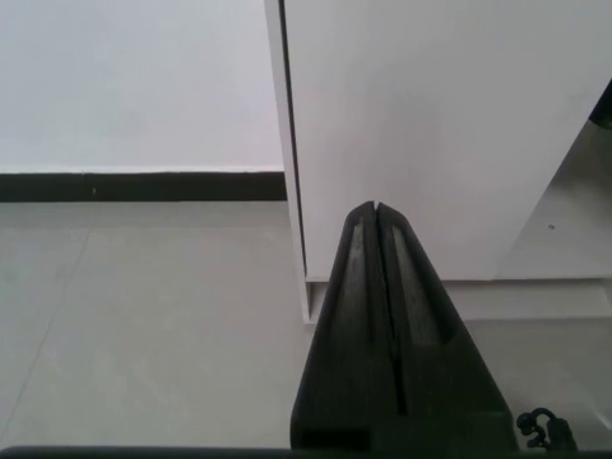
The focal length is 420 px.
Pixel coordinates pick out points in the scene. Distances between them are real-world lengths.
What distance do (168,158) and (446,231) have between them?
1.322ft

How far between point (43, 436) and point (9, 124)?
1.268 feet

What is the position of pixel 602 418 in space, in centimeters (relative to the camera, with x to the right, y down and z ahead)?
(35.6, 22.8, 46.1)

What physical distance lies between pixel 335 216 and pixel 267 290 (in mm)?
244

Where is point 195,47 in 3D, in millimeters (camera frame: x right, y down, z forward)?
(-123, -204, 477)

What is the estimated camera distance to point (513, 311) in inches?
21.25

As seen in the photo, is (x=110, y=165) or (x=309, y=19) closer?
(x=309, y=19)

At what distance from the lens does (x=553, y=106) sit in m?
0.263

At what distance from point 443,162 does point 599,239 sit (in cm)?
28.5

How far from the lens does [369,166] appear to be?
0.313 meters

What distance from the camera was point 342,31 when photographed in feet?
0.773

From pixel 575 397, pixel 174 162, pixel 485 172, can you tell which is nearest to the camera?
pixel 485 172

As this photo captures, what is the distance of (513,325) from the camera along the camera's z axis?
0.537 m

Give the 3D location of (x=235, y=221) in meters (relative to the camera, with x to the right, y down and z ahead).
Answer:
(-0.105, -0.012, 0.634)

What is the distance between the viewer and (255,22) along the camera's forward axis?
17.76 inches

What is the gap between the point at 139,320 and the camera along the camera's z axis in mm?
553

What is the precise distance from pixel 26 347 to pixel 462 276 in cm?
53.4

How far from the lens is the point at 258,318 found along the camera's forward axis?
54.9cm

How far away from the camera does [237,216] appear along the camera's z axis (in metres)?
0.640

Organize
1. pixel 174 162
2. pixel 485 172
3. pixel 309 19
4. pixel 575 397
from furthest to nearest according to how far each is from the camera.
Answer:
pixel 174 162 → pixel 575 397 → pixel 485 172 → pixel 309 19

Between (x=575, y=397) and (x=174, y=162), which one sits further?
(x=174, y=162)

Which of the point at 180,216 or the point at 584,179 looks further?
the point at 180,216

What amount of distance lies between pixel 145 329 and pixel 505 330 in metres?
0.471
